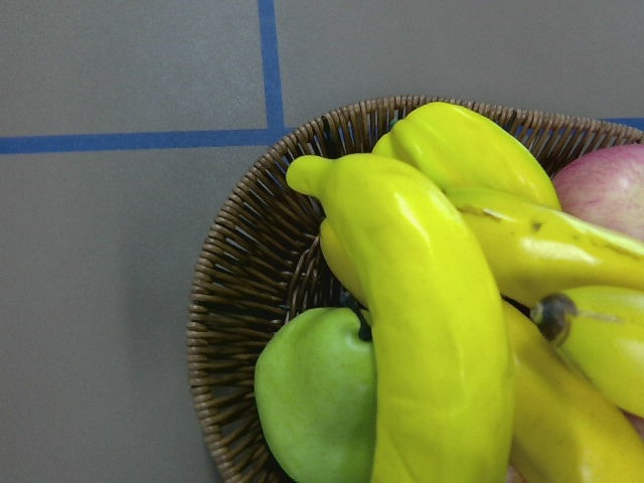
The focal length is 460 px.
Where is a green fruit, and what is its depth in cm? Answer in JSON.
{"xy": [316, 367], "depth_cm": 15.3}
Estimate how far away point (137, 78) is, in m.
0.249
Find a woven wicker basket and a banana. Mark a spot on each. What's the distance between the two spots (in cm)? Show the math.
Woven wicker basket: pixel (263, 272), depth ≈ 22.4 cm
Banana: pixel (541, 252), depth ≈ 13.8 cm
Gap across the image ≈ 9.4 cm
Depth gap = 22.4 − 13.8 = 8.6 cm
Straight-line distance = √(gap across the image² + depth gap²) = √(9.4² + 8.6²) = 12.7 cm
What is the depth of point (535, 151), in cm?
25.4
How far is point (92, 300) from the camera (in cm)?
22.2
